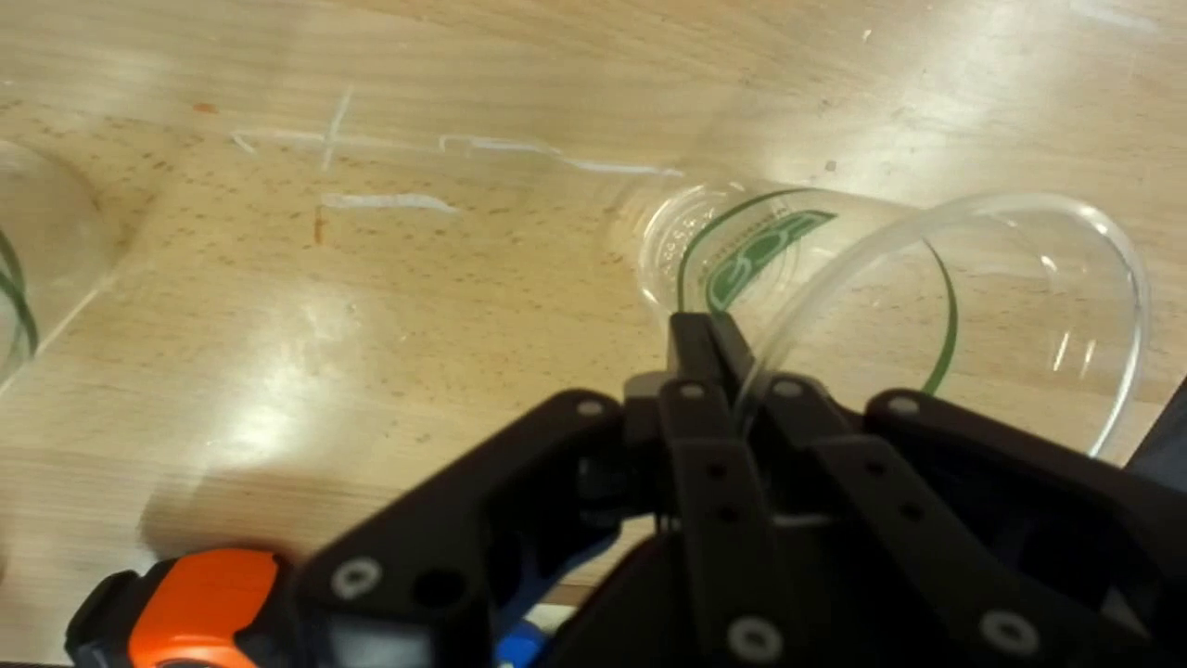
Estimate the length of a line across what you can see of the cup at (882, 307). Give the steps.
Actual span ≈ 20.0 cm
Edge pixels: (639, 284), (1146, 332)
Span in the image = √((1146 - 639)² + (332 - 284)²) = 509 px
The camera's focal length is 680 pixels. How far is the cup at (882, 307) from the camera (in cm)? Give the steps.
Depth = focal length × actual span / span in the image = 680 × 20.0 / 509 = 26.7 cm
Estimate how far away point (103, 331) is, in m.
0.234
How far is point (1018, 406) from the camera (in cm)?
27.8
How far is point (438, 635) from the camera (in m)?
0.076
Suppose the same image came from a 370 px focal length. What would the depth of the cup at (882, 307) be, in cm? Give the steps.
Depth = focal length × actual span / span in the image = 370 × 20.0 / 509 = 14.5 cm
